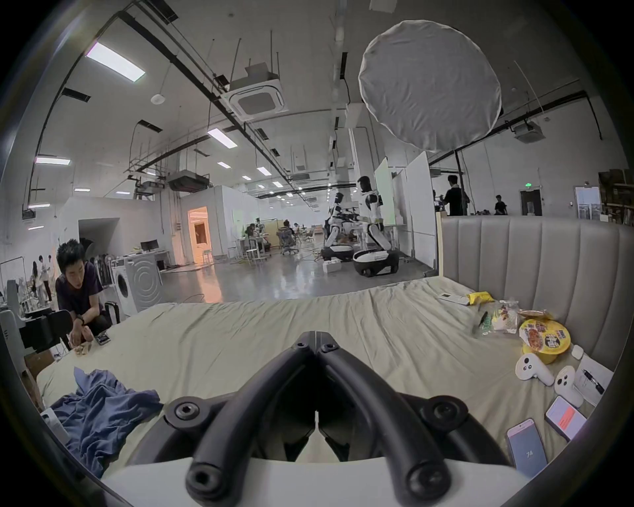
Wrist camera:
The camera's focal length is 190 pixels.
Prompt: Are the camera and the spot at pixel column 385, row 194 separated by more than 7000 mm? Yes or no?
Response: no

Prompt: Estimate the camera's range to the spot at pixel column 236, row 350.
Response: 54.3 cm

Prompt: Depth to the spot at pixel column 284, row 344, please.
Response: 57.7 cm

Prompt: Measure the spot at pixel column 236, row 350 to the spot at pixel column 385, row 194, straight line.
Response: 399.5 cm

